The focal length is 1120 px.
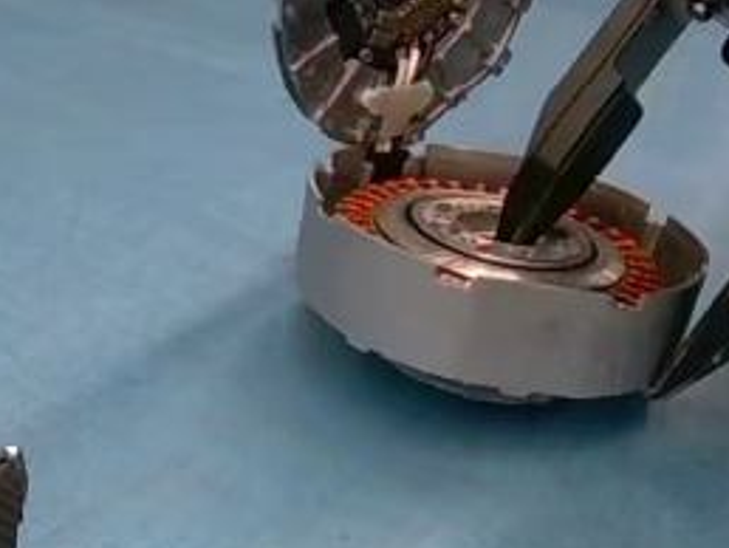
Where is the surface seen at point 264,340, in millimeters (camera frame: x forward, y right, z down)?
(290, -26, 18)

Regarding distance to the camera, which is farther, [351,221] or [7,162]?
[7,162]

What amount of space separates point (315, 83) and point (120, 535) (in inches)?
4.28

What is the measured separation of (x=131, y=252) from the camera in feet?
1.066

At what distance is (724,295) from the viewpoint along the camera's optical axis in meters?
0.247

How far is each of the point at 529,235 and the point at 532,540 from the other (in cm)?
7.3

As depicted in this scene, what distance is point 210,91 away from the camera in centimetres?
43.4

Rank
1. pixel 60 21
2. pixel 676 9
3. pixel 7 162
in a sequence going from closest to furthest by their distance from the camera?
pixel 676 9, pixel 7 162, pixel 60 21

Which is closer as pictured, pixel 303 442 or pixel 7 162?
pixel 303 442

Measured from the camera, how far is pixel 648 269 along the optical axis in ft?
0.906

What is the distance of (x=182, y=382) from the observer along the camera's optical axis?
0.273 m

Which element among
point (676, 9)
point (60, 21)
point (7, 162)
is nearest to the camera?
point (676, 9)

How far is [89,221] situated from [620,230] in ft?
0.515

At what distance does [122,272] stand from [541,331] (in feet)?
0.424

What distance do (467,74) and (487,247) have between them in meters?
0.049

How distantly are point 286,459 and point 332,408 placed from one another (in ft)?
0.072

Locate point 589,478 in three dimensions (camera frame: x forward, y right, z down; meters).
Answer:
(0.254, 0.050, 0.047)

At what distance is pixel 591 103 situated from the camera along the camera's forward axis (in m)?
0.254

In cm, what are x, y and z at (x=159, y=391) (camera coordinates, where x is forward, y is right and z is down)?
(27.0, -5.0, 2.9)

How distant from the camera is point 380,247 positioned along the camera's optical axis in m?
0.247

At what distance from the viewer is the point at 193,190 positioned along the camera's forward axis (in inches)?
14.21

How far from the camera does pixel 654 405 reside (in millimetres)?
277

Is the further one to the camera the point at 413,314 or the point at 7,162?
the point at 7,162
